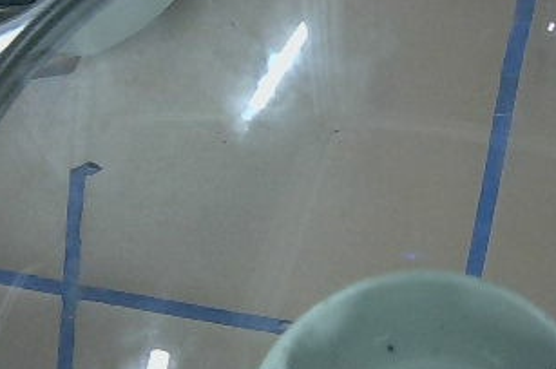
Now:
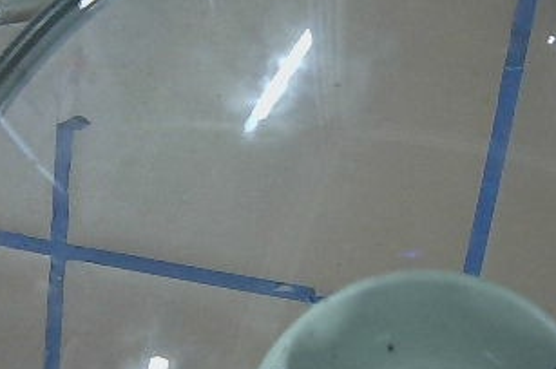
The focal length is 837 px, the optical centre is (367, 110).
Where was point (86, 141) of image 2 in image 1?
[96, 184]
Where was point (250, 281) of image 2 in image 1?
[256, 319]
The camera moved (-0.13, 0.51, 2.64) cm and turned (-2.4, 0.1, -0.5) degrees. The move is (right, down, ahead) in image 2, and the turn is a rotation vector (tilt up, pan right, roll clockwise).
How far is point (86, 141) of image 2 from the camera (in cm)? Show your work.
Same point in image 1: (96, 184)
Lens distortion: small
Corrected for the turn = (96, 184) rotated by (2.4, -0.1, 0.5) degrees = (95, 146)
Parallax in x = 95 - 86 = 9 px, too small to triangulate
Estimated depth ≈ 43.2 cm
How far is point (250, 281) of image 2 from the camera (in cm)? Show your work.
Same point in image 1: (256, 319)
Lens distortion: small
Corrected for the turn = (256, 319) rotated by (2.4, -0.1, 0.5) degrees = (254, 281)
Parallax in x = 254 - 250 = 4 px, too small to triangulate
Estimated depth ≈ 49.2 cm
